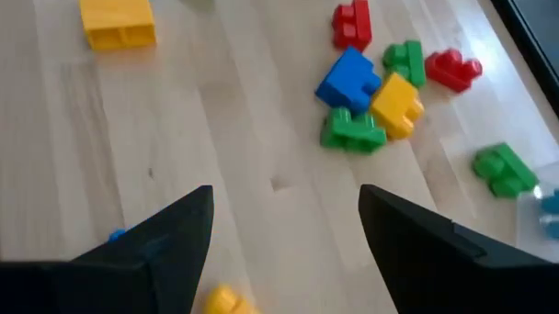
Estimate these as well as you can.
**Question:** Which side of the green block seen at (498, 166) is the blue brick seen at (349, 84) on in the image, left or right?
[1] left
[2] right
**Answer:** [1] left

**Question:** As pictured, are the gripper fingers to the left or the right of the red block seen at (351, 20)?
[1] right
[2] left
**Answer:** [2] left

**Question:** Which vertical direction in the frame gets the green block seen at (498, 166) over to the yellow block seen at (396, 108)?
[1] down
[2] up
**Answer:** [2] up

